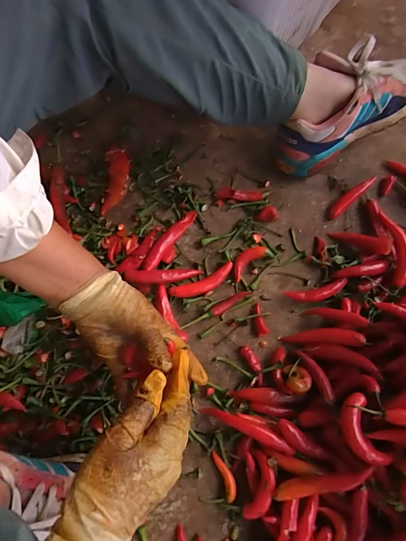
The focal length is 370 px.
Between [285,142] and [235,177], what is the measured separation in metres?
0.089

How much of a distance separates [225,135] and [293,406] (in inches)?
15.97

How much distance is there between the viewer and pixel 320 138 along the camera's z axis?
0.474 meters

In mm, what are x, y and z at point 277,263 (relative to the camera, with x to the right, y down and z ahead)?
(104, -10, 511)

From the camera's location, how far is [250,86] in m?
0.411

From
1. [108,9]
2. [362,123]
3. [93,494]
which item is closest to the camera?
[93,494]

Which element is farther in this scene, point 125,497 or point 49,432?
point 49,432

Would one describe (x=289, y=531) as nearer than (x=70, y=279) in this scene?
No

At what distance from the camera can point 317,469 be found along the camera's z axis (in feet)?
1.374

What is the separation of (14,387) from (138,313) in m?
0.186

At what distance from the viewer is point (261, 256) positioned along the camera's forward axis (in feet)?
1.648

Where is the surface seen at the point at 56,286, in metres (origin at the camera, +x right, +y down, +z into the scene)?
(-0.137, 0.014, 0.345)

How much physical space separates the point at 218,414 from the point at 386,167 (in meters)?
0.432

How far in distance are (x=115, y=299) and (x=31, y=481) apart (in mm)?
197

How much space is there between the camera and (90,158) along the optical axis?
0.557m

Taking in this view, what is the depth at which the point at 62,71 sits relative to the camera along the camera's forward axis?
348 millimetres

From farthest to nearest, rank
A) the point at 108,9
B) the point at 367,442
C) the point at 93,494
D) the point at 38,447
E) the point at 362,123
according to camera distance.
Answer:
the point at 362,123
the point at 38,447
the point at 367,442
the point at 108,9
the point at 93,494

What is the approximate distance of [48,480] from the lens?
38.1cm

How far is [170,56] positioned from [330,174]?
30.5 centimetres

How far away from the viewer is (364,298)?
48.7cm

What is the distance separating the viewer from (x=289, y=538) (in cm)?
39.8

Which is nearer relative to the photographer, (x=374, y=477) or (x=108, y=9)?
(x=108, y=9)

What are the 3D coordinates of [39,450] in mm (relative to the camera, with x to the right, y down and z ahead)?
(-194, 214, 445)
